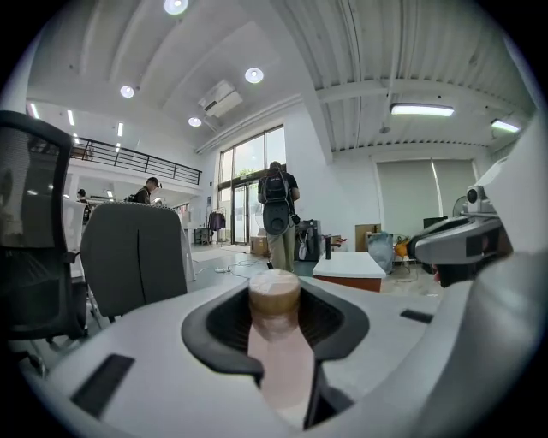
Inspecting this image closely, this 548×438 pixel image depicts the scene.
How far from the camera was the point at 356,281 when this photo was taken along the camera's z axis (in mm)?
611

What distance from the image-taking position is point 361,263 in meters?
0.761

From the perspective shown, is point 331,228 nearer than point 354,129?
No

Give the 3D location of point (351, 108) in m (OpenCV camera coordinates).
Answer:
(1.339, -1.854, 1.607)

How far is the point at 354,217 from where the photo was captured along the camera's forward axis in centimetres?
290.1

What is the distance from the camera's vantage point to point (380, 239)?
214.0cm

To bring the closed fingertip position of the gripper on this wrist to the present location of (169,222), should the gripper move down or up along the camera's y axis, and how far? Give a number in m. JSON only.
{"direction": "up", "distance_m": 0.030}

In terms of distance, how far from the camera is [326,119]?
1.963 meters

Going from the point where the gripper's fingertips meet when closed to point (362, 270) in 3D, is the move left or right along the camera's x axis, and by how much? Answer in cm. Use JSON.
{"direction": "right", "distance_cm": 51.7}

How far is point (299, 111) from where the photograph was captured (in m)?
3.681

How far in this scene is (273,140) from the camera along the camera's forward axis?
4.565 metres

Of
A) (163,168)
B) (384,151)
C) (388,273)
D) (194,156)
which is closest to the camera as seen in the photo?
(388,273)

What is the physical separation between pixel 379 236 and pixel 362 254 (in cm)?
176.6

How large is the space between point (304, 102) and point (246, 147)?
4.477m

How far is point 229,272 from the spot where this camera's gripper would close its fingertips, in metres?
2.283

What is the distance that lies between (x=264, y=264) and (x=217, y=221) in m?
3.457

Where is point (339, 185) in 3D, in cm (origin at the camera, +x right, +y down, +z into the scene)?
(173.7, -82.6, 310.4)

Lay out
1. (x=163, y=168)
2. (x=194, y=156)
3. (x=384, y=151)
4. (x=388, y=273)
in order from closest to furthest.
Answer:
(x=388, y=273)
(x=384, y=151)
(x=163, y=168)
(x=194, y=156)

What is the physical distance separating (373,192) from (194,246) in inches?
246.21

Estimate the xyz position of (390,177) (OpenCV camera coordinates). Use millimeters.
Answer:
(3026, -1017, 2588)

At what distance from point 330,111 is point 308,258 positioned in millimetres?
2867

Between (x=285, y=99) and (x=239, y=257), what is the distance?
17.078 feet

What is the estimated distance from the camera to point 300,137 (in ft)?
11.931

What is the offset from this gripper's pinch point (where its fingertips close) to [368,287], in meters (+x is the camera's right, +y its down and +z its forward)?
(0.528, 0.347, 0.463)

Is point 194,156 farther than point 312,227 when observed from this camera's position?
Yes

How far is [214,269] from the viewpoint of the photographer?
2201 mm
